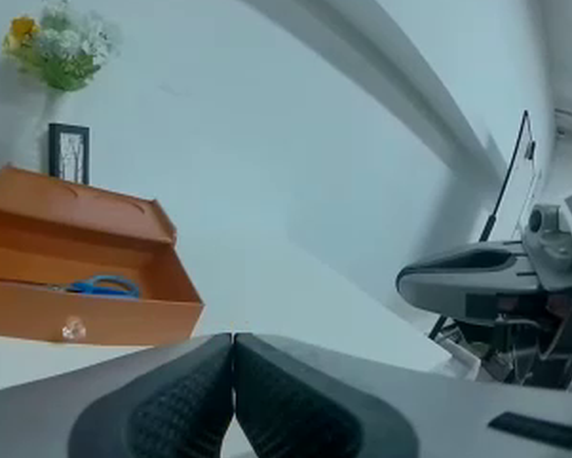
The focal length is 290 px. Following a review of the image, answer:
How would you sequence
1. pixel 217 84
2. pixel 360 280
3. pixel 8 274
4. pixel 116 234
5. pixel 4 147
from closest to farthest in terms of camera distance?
1. pixel 8 274
2. pixel 116 234
3. pixel 4 147
4. pixel 217 84
5. pixel 360 280

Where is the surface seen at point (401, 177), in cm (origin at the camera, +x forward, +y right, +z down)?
(135.6, 56.3, -23.8)

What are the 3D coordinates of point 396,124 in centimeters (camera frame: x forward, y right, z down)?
(118.9, 49.0, -44.3)

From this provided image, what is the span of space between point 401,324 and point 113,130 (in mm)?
823

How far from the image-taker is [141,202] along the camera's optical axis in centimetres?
45.3

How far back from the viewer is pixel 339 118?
981 mm

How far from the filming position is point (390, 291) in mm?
1749

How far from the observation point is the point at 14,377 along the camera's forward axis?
0.16m

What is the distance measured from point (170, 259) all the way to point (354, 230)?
1023 mm

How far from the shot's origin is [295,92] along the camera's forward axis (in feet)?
2.73

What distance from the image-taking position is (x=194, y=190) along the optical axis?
76.3cm

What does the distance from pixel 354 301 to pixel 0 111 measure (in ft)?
3.03

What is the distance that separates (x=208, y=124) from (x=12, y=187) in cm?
52.2

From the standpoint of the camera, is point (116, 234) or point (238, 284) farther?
point (238, 284)

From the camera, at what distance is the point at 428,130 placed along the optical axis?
4.494ft

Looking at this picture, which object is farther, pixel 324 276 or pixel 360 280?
pixel 360 280

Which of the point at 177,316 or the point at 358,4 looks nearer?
the point at 177,316

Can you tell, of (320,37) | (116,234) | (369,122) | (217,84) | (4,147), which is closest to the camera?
(116,234)

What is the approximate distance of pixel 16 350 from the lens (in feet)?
0.58

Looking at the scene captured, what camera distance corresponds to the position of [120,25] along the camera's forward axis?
48.6 cm

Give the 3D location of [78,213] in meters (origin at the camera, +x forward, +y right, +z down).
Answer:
(0.314, -0.268, -0.015)

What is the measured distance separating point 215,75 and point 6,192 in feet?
1.90

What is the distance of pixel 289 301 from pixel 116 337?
0.34 m
